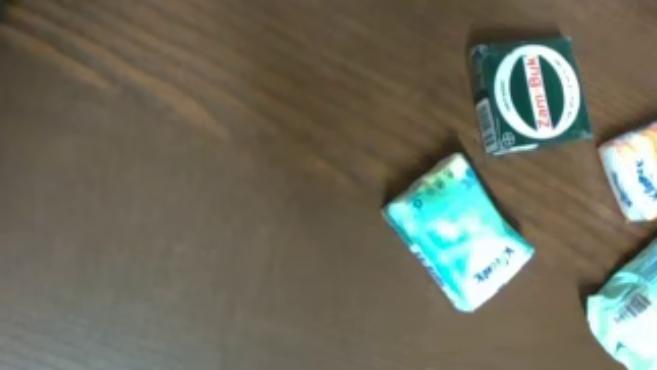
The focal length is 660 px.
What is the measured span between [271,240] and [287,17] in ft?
0.41

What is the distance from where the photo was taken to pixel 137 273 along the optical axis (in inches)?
13.81

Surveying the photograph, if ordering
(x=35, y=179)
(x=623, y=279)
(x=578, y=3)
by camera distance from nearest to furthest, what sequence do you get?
(x=35, y=179) → (x=623, y=279) → (x=578, y=3)

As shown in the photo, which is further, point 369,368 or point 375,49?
point 375,49

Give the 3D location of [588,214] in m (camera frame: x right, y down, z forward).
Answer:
(0.166, 0.018, 0.400)

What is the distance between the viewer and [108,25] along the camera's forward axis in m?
0.37

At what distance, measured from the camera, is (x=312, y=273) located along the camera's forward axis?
366 mm

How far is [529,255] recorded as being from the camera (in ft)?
1.18

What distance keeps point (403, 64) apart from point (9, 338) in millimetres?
248

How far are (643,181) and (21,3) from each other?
352mm

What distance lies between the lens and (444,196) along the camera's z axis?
0.35 m

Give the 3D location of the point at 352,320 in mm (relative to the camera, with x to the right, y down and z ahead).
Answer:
(14, 75, 365)

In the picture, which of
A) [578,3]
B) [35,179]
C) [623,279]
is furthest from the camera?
[578,3]

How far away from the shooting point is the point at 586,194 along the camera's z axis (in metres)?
0.40

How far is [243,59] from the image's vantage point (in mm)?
376

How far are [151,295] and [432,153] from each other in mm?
171

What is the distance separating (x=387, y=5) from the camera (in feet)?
1.30

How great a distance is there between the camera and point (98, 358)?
0.34 m

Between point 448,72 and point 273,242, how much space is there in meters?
0.14

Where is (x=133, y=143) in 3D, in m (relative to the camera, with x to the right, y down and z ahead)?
(-0.097, -0.021, 0.360)

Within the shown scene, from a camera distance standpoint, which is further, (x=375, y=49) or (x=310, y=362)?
(x=375, y=49)

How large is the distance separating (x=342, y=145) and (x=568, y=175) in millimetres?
145

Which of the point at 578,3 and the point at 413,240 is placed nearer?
the point at 413,240
